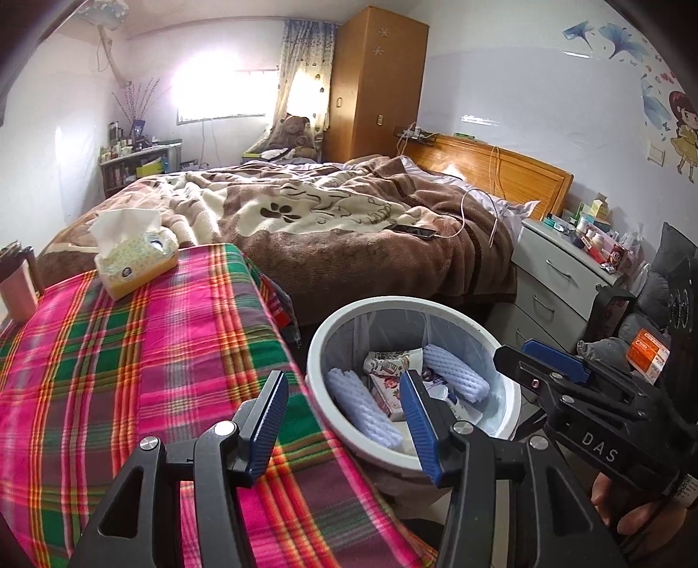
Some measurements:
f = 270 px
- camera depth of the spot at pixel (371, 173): 52 in
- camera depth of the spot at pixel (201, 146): 77 in
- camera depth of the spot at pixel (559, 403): 3 in
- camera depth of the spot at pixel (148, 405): 7 in
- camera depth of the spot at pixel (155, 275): 13 in
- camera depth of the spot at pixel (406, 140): 65 in
